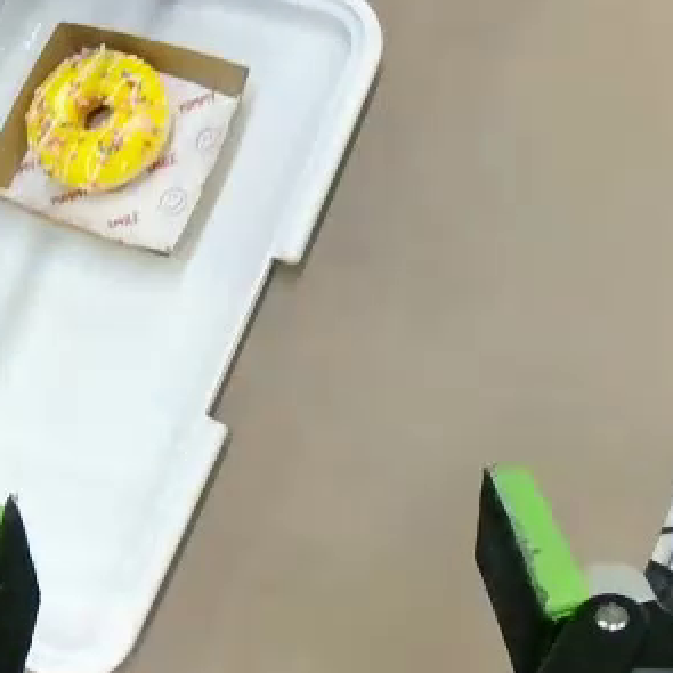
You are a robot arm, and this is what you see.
Suppose a toy car drives from the yellow donut straight to the photo's left side. Does it have to cross the middle of the photo? Return JSON.
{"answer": "no"}
Would the yellow donut be right of centre in a horizontally flipped copy of this image? Return JSON.
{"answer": "yes"}
